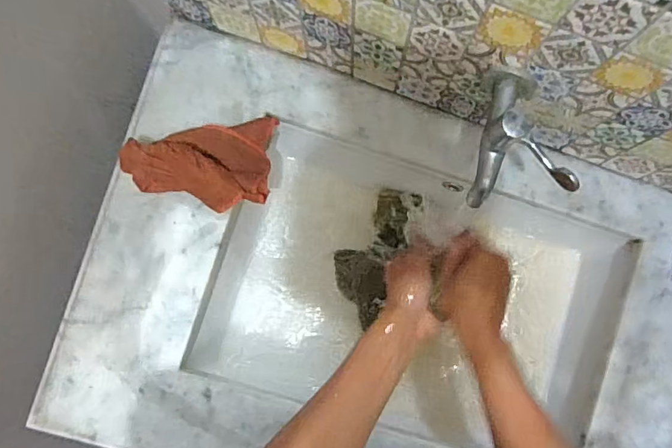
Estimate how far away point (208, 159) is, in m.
0.447
